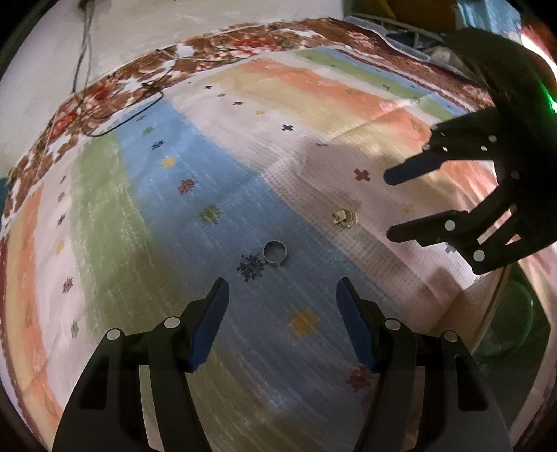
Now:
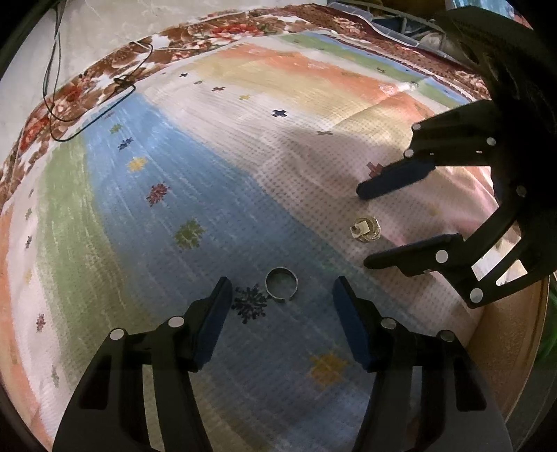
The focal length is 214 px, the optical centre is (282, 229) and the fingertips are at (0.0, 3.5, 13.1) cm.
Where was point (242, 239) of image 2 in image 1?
[249, 220]
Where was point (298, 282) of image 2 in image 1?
[287, 252]
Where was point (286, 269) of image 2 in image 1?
[279, 242]
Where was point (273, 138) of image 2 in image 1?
[279, 148]
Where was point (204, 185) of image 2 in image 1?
[224, 181]
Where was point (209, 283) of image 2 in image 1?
[222, 250]
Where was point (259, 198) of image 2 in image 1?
[265, 191]
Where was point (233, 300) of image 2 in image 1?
[238, 264]
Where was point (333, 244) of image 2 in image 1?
[317, 227]
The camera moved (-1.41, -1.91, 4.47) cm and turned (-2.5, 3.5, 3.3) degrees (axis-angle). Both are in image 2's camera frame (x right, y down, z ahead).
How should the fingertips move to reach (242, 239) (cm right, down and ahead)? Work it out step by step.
Same point in image 1: (249, 220)
Lens distortion: small
Corrected for the turn = (249, 220) rotated by (2.5, -3.5, -3.3) degrees = (235, 213)
Parallax in y = 213 - 239 = -26 px
Pixels from centre = 213 - 229 = -16 px
Depth = (focal length * move down - pixels from centre * move ahead) / parallax = (214 * (-1.91) - (-16) * 4.47) / (-26) = (-408.74 - (-71.52)) / (-26) = -337.22 / (-26) = 13.0 cm
Right of the camera = (x - centre x) * depth / focal length = (242 - 282) * 13.0 / 214 = -2.4 cm
Down from the camera = (y - centre y) * depth / focal length = (239 - 229) * 13.0 / 214 = 0.6 cm
From the fingertips = (right, down, depth) - fingertips = (-2.4, 0.6, 13.0) - (0.0, 3.5, 13.1) = (-2.4, -2.9, -0.1) cm
Between the fingers? no
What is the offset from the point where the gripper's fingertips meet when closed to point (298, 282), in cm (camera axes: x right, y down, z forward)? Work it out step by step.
Same point in image 1: (287, 252)
Lens distortion: small
Corrected for the turn = (287, 252) rotated by (2.5, -3.5, -3.3) degrees = (275, 243)
Parallax in y = 243 - 282 = -39 px
Pixels from centre = 243 - 229 = 14 px
Depth = (focal length * move down - pixels from centre * move ahead) / parallax = (214 * (-1.91) - 14 * 4.47) / (-39) = (-408.74 - 62.58) / (-39) = -471.32 / (-39) = 12.1 cm
Right of the camera = (x - centre x) * depth / focal length = (298 - 282) * 12.1 / 214 = 0.9 cm
Down from the camera = (y - centre y) * depth / focal length = (282 - 229) * 12.1 / 214 = 3.0 cm
From the fingertips = (right, down, depth) - fingertips = (0.9, 3.0, 12.1) - (0.0, 3.5, 13.1) = (0.9, -0.5, -1.0) cm
Between the fingers? yes
